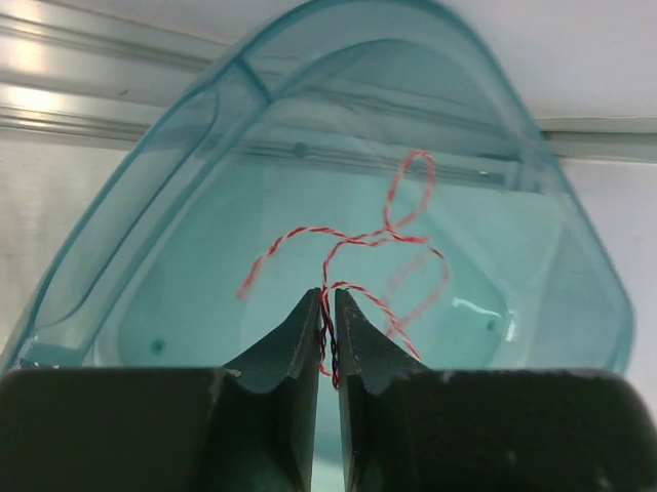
In camera coordinates, the point at column 352, row 45 has a depth of 130 mm.
The z-distance from the camera to the point at column 266, row 292 is 238 mm.
In this image, the depth of the point at column 566, row 146 is roughly 365 mm.
The scene depth at the point at column 408, row 283 is 293 mm.
